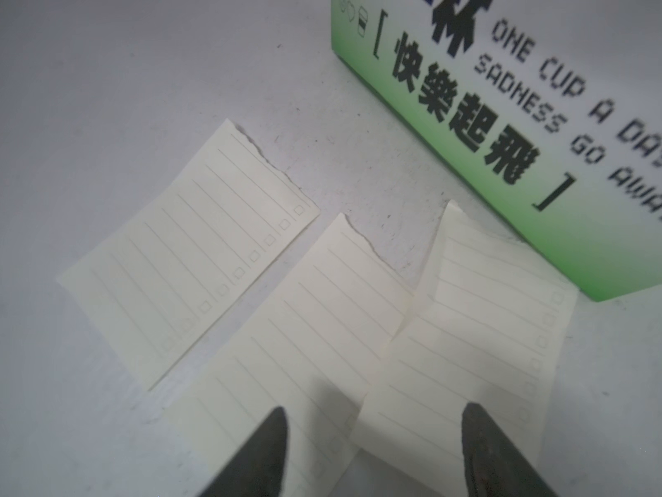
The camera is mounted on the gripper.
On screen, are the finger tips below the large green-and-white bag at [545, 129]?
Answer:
yes
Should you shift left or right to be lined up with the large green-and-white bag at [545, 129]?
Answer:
right
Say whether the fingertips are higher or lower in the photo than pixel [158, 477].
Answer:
higher
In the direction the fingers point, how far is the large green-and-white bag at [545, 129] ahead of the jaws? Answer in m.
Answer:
roughly 0.052 m
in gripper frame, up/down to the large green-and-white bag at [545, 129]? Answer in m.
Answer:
up: 0.082 m
